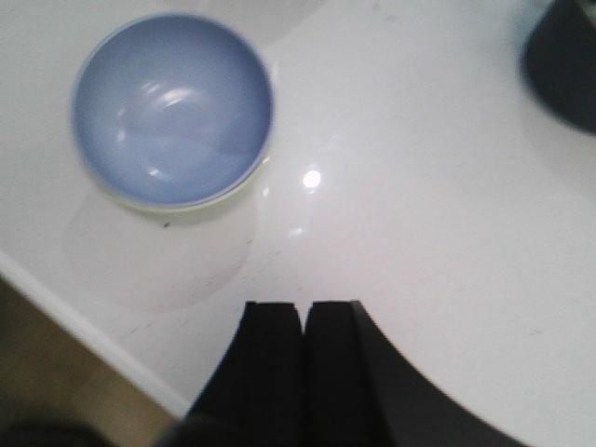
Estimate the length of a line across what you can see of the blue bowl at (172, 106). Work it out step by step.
Real span: about 13.1 cm
Edge pixels: (73, 111), (272, 111)
Span in the image = 272 - 73 = 199 px
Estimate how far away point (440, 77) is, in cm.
45.2
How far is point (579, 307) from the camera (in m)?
0.348
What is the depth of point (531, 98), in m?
0.447
